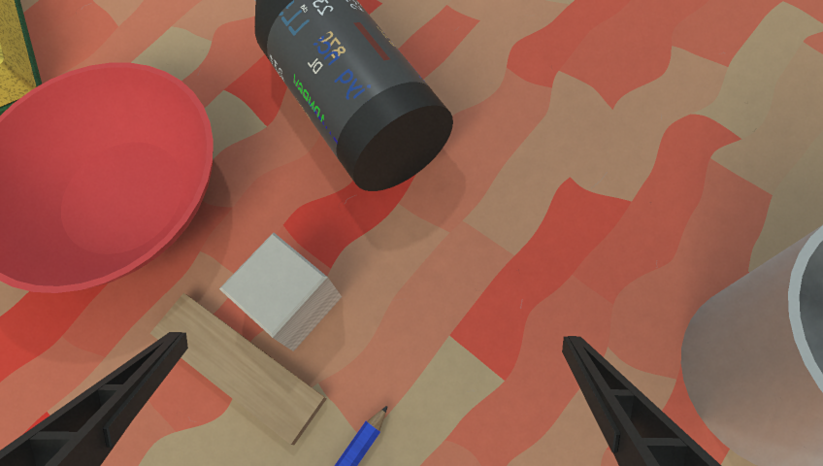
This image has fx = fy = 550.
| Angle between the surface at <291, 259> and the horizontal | 0° |
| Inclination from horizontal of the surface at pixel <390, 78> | 18° |
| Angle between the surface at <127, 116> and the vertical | 48° |
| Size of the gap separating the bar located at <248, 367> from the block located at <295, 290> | 0.008 m |
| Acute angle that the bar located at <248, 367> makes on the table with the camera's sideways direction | 34° |
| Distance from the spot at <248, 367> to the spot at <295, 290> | 0.046 m |
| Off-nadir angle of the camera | 23° |
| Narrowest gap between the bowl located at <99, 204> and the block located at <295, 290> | 0.032 m |
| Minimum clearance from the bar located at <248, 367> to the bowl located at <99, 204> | 0.020 m |
